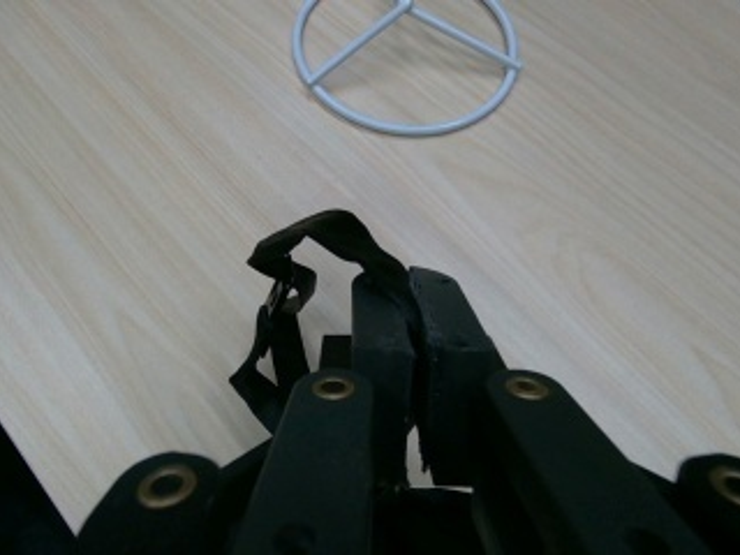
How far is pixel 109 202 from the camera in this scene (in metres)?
0.25

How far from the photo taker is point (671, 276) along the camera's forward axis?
0.856ft

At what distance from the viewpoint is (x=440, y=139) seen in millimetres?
282

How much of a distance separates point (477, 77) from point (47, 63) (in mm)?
252

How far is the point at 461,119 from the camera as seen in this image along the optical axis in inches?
11.19

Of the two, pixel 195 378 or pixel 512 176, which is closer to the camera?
pixel 195 378

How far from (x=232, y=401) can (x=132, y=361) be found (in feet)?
0.16

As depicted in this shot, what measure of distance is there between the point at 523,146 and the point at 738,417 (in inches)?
6.66

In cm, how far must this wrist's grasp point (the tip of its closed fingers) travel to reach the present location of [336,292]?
13.2

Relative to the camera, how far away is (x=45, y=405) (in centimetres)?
21.2

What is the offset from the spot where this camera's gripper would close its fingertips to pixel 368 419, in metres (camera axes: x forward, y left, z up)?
(-0.045, 0.006, -0.011)

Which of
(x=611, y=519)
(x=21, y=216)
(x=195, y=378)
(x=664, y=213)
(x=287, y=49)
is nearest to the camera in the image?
(x=611, y=519)

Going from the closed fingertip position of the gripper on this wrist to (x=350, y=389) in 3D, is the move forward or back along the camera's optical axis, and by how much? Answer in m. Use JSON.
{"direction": "back", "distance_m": 0.038}

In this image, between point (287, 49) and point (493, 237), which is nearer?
point (493, 237)

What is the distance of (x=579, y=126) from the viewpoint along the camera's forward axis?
29.4cm

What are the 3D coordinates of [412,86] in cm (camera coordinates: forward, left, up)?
(29.6, -2.5, 11.2)

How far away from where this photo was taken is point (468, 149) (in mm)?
281

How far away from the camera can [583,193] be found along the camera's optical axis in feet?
0.90

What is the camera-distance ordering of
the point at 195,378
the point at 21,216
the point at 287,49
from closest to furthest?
1. the point at 195,378
2. the point at 21,216
3. the point at 287,49

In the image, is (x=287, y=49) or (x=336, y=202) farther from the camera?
(x=287, y=49)

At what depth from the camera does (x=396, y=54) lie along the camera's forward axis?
0.997 feet

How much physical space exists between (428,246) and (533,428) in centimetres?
19.5

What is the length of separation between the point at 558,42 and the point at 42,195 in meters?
0.31

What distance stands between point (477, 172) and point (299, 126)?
0.334 feet

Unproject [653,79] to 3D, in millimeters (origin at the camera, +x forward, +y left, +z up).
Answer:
(312, -174, 121)

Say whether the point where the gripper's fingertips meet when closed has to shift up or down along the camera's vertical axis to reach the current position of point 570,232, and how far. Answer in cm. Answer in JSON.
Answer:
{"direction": "up", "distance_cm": 3.2}

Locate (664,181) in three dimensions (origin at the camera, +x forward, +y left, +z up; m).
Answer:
(0.283, -0.164, 0.053)
